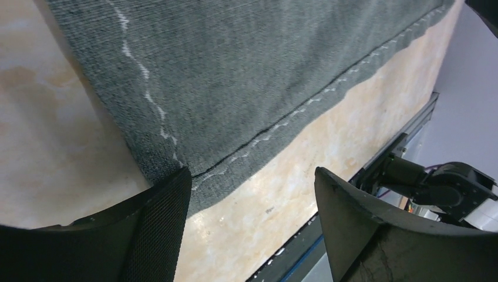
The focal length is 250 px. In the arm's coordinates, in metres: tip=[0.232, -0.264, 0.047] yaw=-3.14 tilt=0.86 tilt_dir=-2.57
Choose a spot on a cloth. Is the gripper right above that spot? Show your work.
Cloth: at (215, 73)
Where the gripper would land: (220, 155)
Offset right in the picture ≈ -0.002 m
Offset up in the picture ≈ 0.054 m
Picture right, in the arm's axes = (cos(yaw), sin(yaw)) = (cos(-3.14), sin(-3.14)) = (-1.000, -0.002)
Picture up, in the arm's axes = (-sin(yaw), cos(yaw)) = (0.002, -1.000)
Move = offset right × picture right + offset up × picture up = -0.002 × (-1.000, -0.002) + 0.054 × (0.002, -1.000) = (0.002, -0.054) m
Target = tip + move = (0.232, -0.264) + (0.002, -0.054) = (0.234, -0.318) m
Distance to move = √(0.002² + (-0.054)²) = 0.054 m
Lined up (within 0.02 m)? 0.054 ≥ 0.02, so no
